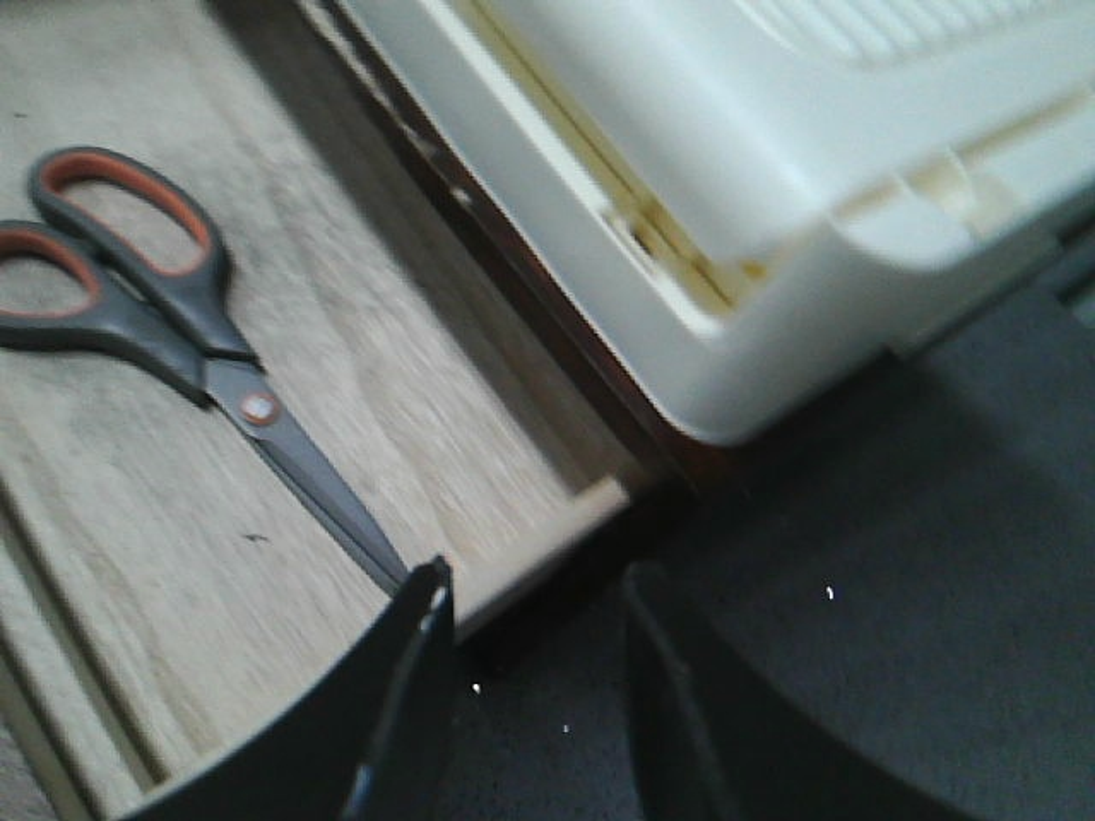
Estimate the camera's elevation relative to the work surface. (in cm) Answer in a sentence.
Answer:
The camera is at 36.1 centimeters.
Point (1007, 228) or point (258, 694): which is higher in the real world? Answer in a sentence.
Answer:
It's point (1007, 228).
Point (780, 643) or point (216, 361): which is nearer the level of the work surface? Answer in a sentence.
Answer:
It's point (780, 643).
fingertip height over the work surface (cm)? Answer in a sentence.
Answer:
I'd estimate 24.9 centimeters.
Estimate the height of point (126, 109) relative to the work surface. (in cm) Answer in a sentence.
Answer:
It's 11.0 centimeters up.
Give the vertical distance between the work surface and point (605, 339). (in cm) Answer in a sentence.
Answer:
It's 19.5 centimeters up.
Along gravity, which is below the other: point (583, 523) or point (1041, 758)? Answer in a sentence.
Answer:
It's point (1041, 758).
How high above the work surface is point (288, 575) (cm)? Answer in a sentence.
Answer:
Its height is 11.4 centimeters.
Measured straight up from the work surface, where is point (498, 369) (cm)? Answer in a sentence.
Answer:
It's 11.7 centimeters up.
